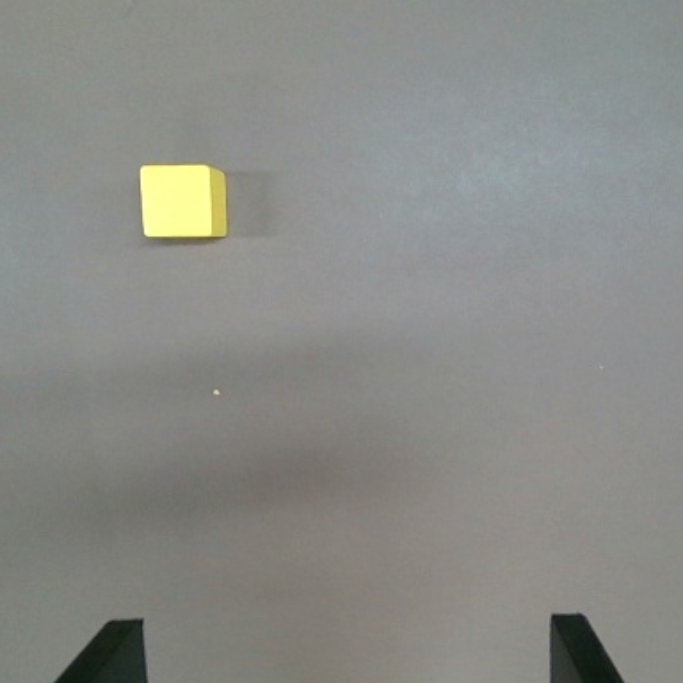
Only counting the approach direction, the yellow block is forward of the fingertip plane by 34.0 centimetres.
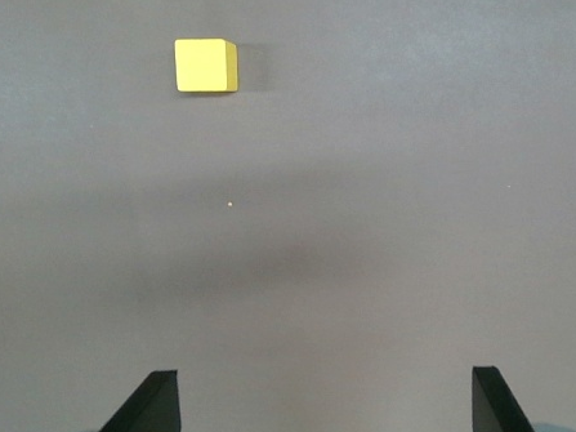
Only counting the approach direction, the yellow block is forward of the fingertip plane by 34.0 centimetres.
